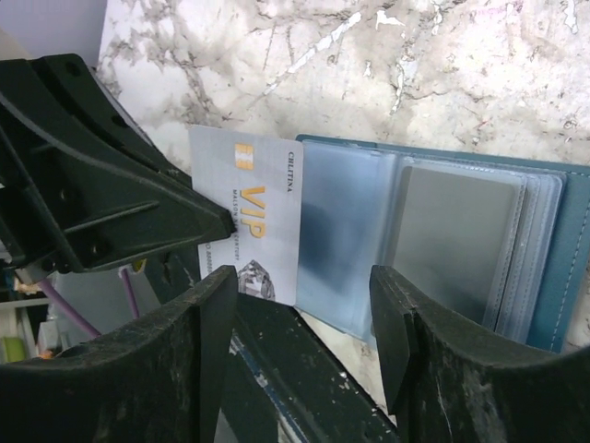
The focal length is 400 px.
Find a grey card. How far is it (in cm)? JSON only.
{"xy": [456, 209], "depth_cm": 16.5}
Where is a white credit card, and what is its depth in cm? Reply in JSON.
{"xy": [247, 166], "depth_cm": 17.4}
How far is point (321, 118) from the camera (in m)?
0.240
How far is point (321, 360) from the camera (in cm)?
24.4
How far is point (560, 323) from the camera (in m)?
0.143
